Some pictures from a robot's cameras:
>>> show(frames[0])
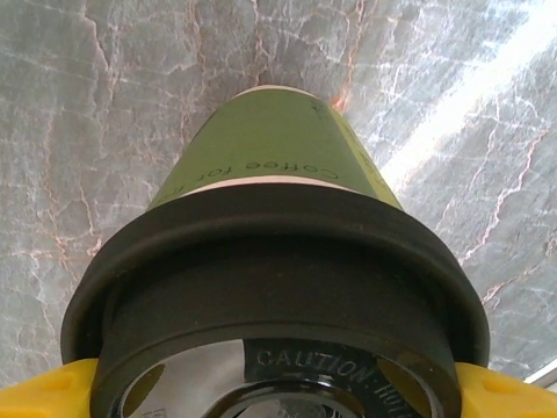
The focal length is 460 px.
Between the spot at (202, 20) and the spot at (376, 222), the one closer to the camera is the spot at (376, 222).
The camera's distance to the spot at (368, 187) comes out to 9.6 cm.
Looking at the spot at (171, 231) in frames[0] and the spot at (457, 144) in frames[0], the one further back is the spot at (457, 144) in frames[0].
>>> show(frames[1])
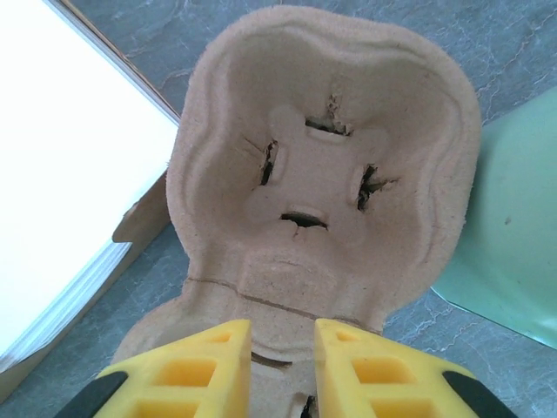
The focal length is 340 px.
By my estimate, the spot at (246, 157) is 13.9 cm from the camera.
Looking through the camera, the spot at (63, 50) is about 16.4 cm away.
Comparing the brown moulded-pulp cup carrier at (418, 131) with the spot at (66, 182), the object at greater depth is the spot at (66, 182).
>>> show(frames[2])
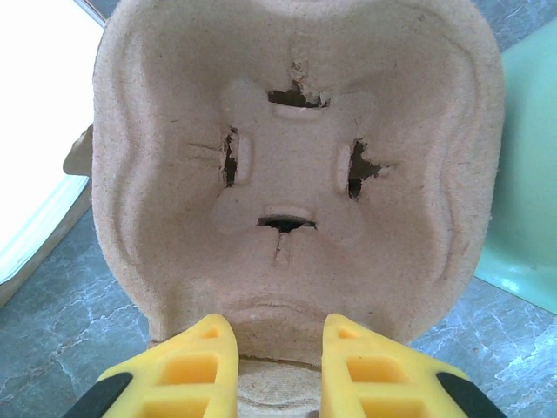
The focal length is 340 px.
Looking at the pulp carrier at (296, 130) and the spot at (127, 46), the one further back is the pulp carrier at (296, 130).
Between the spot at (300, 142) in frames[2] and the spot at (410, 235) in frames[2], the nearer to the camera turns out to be the spot at (410, 235) in frames[2].
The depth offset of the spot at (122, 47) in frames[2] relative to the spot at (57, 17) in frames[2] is -6.9 cm.
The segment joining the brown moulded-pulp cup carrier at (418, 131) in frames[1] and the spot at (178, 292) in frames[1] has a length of 15.8 cm.
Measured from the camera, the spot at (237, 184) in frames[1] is 13.9 cm away.
